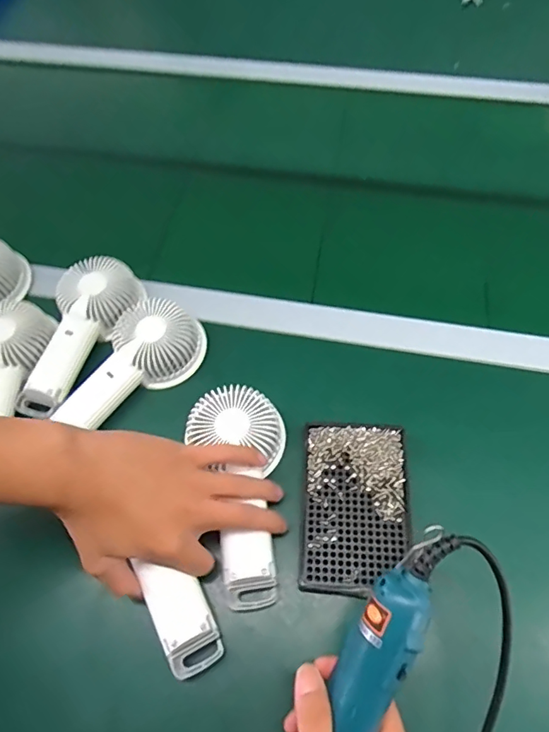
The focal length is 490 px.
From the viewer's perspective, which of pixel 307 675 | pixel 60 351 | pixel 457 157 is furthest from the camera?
pixel 457 157

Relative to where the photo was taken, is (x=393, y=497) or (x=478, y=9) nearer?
(x=393, y=497)

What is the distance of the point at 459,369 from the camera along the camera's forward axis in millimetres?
491

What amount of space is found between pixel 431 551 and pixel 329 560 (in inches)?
4.33

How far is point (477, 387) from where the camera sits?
481mm

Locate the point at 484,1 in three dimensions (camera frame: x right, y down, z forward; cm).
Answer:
(35.9, -62.3, 83.4)

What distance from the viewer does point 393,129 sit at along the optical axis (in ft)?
2.39

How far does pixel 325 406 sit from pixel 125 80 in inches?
22.31

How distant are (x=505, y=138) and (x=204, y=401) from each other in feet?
2.18

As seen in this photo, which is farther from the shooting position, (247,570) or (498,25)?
(498,25)

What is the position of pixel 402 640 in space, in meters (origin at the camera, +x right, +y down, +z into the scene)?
(0.075, 0.161, 0.286)

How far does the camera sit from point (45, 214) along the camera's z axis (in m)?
0.92

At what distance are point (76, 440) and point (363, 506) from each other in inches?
9.17

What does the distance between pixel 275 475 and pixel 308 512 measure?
0.05 meters

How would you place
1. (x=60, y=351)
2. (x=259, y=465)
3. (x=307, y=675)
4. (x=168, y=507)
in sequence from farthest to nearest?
(x=60, y=351) → (x=259, y=465) → (x=168, y=507) → (x=307, y=675)

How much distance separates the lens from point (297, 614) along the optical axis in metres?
0.38

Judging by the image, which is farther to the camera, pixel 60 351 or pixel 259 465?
pixel 60 351

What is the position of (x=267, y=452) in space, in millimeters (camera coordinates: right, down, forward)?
(-6, 74, 417)

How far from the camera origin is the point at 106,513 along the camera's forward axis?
325 millimetres

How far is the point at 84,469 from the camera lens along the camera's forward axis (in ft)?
1.04

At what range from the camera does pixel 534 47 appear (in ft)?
2.78

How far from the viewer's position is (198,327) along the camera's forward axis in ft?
1.58

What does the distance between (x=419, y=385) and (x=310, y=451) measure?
13.4 centimetres
